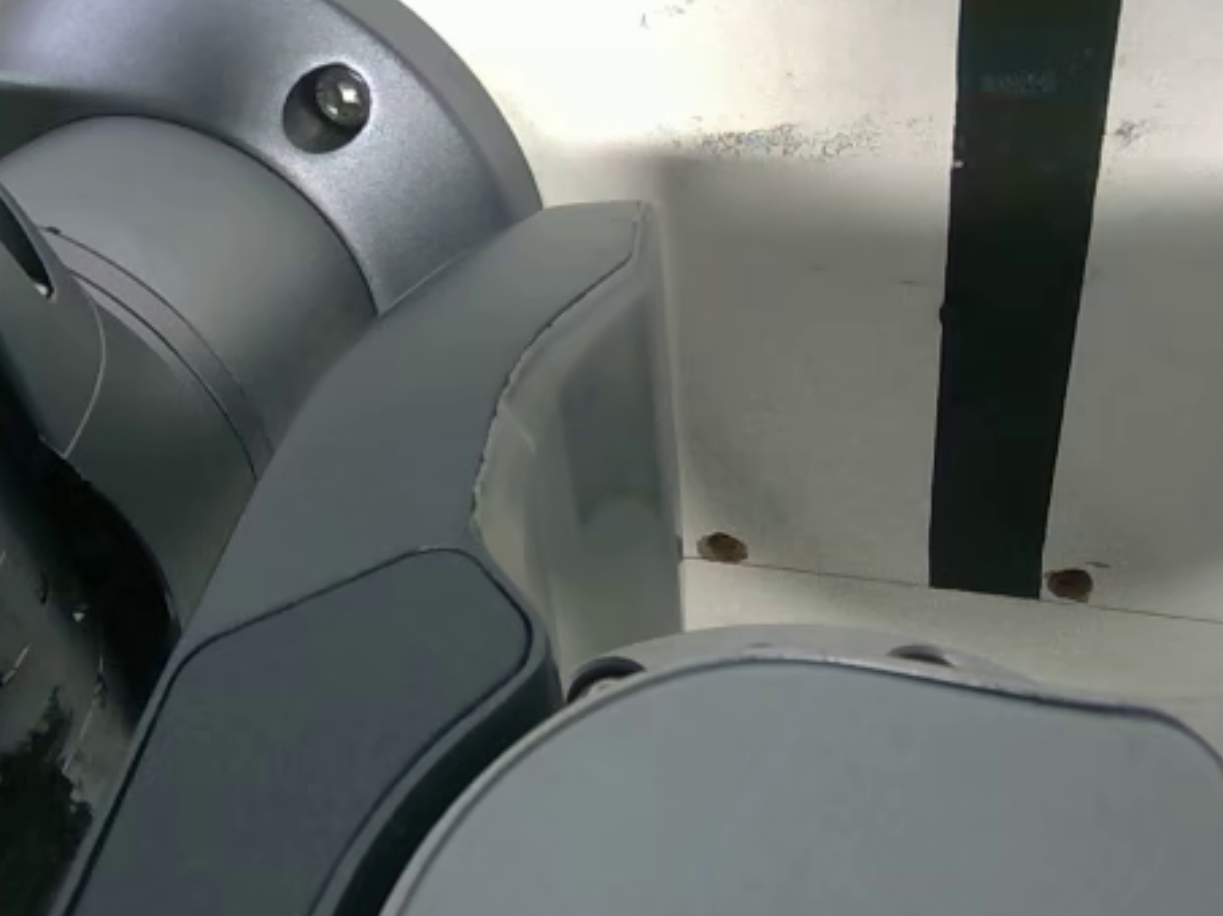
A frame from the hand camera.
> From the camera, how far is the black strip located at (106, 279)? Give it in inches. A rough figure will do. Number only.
5
